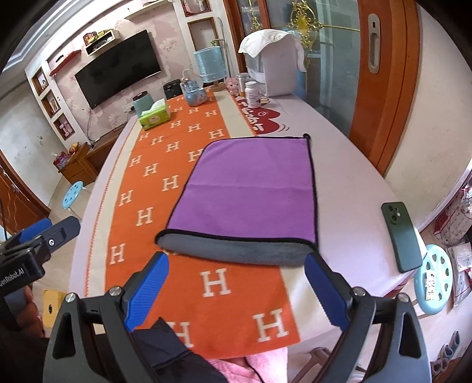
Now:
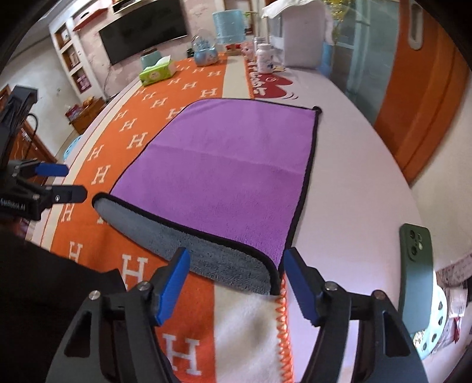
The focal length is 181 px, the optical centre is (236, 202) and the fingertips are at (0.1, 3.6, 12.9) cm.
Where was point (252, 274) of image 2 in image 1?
[303, 253]
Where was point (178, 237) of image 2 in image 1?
[249, 245]
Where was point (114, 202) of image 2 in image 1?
[184, 234]
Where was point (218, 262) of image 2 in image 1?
[281, 252]
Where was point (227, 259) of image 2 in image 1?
[286, 249]
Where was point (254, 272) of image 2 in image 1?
[303, 252]
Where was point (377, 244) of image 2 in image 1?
[369, 220]
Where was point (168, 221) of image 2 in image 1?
[236, 238]
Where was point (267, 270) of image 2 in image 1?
[311, 248]
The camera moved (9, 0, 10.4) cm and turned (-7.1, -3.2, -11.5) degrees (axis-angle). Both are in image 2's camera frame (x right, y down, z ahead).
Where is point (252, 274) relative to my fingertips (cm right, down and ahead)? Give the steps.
Match in image 1: (303, 253)
Lens distortion: too large to triangulate
Depth ≈ 16.2 cm
Right of the camera ≈ 1.5 cm
Down from the camera ≈ 6.8 cm
Offset = (right, down, depth) - fingertips = (1.5, 6.8, 16.2) - (0.1, 3.6, 12.9) = (1.4, 3.2, 3.3) cm
If I closed now, would that point be between the fingertips? no
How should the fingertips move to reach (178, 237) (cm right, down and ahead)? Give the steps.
Match in image 1: (249, 245)
Lens distortion: small
Corrected for the turn = (249, 245) rotated by (7.1, 3.2, 11.5) degrees = (252, 225)
Shift in x = 252 - 178 = 74 px
Pixels from centre = 252 - 236 = 16 px
Depth = (focal length × move right - pixels from centre × move ahead) / shift = (181 × 9 - 16 × 10.4) / 74 = (1629 - 166.4) / 74 = 1462.6 / 74 = 19.8 cm
Right of the camera ≈ -6.6 cm
Down from the camera ≈ 3.9 cm
Offset = (right, down, depth) - fingertips = (-6.6, 3.9, 19.8) - (0.1, 3.6, 12.9) = (-6.7, 0.3, 6.9) cm
If I closed now, would that point be between the fingertips? no
